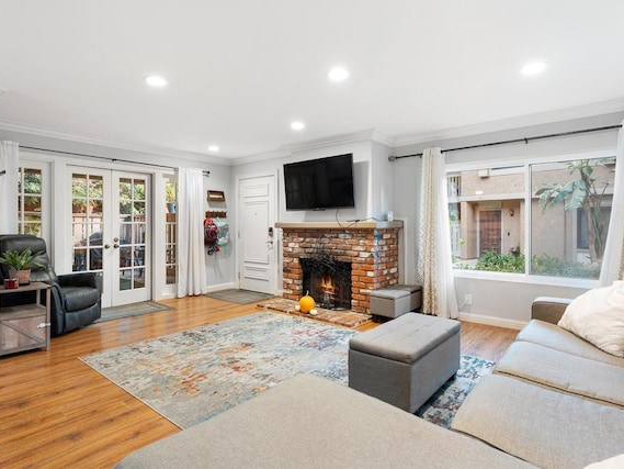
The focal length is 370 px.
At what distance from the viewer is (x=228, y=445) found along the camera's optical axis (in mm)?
1138

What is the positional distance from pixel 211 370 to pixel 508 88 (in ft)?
11.5

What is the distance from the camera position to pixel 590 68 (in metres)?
2.89

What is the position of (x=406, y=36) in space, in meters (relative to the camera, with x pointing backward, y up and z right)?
(-2.36, 1.26, 0.60)

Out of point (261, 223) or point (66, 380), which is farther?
point (261, 223)

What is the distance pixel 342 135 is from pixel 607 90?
2.71 metres

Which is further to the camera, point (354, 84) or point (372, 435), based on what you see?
point (354, 84)

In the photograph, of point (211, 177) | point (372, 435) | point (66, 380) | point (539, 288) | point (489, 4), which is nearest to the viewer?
point (372, 435)

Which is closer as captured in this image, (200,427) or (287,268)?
(200,427)

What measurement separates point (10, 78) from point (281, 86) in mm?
2219

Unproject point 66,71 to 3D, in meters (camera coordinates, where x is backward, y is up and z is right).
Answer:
(-2.80, 1.27, -1.93)

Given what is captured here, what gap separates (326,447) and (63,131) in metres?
5.03

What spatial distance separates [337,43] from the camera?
2.43 meters

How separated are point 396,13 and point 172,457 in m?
2.35

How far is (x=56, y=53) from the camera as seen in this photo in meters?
2.50

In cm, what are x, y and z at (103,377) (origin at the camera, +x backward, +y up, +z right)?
(-278, -110, -161)

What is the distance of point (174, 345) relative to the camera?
3510mm

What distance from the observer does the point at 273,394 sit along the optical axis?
4.89ft

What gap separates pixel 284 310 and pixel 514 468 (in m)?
3.96

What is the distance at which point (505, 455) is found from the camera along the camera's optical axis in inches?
44.3

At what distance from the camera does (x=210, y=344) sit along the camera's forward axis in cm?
355

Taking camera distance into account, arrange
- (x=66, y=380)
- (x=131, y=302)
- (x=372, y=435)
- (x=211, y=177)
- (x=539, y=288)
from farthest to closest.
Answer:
(x=211, y=177), (x=131, y=302), (x=539, y=288), (x=66, y=380), (x=372, y=435)

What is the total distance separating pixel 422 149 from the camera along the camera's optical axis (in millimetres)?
4909
